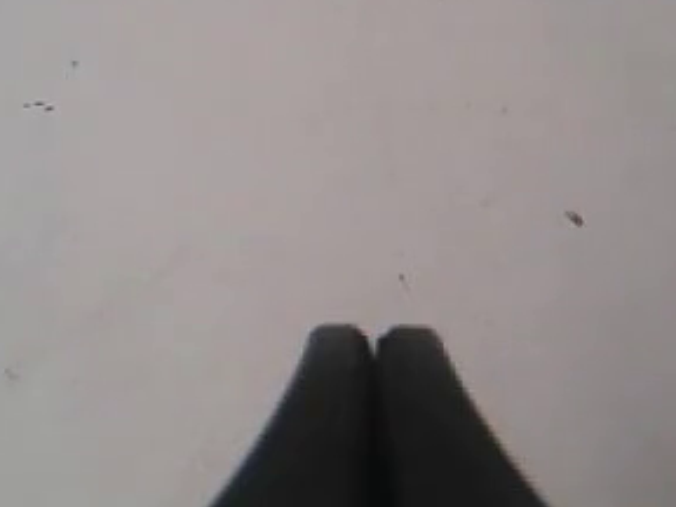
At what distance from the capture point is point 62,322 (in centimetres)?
28.5

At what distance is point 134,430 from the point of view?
0.866 feet

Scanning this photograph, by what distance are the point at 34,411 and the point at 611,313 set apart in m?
0.13

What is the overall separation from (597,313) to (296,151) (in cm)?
9.0

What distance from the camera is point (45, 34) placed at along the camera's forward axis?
34.6cm

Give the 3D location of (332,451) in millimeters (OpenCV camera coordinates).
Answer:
(0, 15, 93)

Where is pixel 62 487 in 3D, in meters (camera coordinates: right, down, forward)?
(-0.059, 0.049, 0.259)

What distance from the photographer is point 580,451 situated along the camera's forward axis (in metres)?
0.24

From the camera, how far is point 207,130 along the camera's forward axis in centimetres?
31.3

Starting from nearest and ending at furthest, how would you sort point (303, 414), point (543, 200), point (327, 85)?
1. point (303, 414)
2. point (543, 200)
3. point (327, 85)

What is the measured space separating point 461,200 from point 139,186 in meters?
0.09

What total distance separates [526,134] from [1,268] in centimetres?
13.8

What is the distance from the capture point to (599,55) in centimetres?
29.9

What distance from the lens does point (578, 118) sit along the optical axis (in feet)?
0.95

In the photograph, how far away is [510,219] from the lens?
276 millimetres

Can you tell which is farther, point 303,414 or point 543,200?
point 543,200

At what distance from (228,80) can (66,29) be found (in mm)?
60

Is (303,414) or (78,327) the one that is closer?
(303,414)

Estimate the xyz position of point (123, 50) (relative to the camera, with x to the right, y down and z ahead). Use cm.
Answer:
(-6.3, -5.9, 33.6)

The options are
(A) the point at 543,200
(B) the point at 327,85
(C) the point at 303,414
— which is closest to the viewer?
(C) the point at 303,414

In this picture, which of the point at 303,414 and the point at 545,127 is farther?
the point at 545,127

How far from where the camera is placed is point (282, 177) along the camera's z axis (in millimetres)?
298
